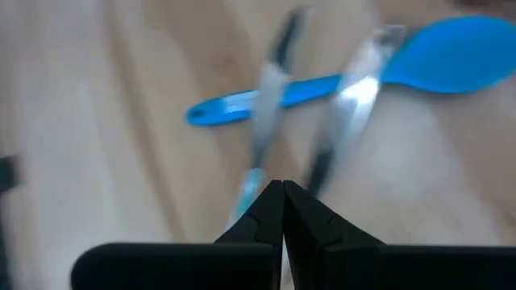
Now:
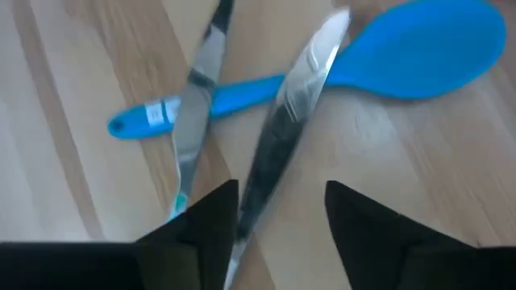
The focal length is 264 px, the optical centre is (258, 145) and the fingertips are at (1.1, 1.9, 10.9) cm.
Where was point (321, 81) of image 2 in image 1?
[377, 77]
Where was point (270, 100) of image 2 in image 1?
[329, 95]
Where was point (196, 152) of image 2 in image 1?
[268, 135]
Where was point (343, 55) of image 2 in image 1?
[395, 58]
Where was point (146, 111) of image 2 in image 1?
[221, 102]
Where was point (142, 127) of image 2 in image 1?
[218, 115]
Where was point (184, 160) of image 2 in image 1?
[257, 141]
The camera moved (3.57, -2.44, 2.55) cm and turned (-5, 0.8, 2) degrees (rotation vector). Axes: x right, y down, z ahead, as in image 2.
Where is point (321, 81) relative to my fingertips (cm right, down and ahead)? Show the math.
Match in image 1: (377, 77)
Lens distortion: small
Without the rotation = (377, 77) rotated by (5, -0.8, -2) degrees = (373, 48)
Parallax in x = 373 − 321 = 52 px
Pixels from centre = 373 − 258 = 115 px
Depth = (focal length × move right − pixels from centre × move ahead) / parallax = (264 × 3.57 − 115 × 2.55) / 52 = (942.48 − 293.25) / 52 = 649.23 / 52 = 12.5 cm
Right of the camera = (x − centre x) × depth / focal length = (321 − 258) × 12.5 / 264 = 3.0 cm
Down from the camera = (y − centre y) × depth / focal length = (81 − 145) × 12.5 / 264 = -3.0 cm
Offset = (right, down, depth) − fingertips = (3.0, -3.0, 12.5) − (1.1, 1.9, 10.9) = (1.9, -4.9, 1.6) cm
Between the fingers? no
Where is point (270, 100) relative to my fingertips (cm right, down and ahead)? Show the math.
Match in image 1: (329, 95)
Lens distortion: small
Without the rotation = (329, 95) rotated by (5, -0.8, -2) degrees = (324, 68)
Parallax in x = 324 − 270 = 54 px
Pixels from centre = 324 − 258 = 66 px
Depth = (focal length × move right − pixels from centre × move ahead) / parallax = (264 × 3.57 − 66 × 2.55) / 54 = (942.48 − 168.3) / 54 = 774.18 / 54 = 14.3 cm
Right of the camera = (x − centre x) × depth / focal length = (270 − 258) × 14.3 / 264 = 0.7 cm
Down from the camera = (y − centre y) × depth / focal length = (100 − 145) × 14.3 / 264 = -2.4 cm
Offset = (right, down, depth) − fingertips = (0.7, -2.4, 14.3) − (1.1, 1.9, 10.9) = (-0.4, -4.3, 3.4) cm
Between the fingers? no
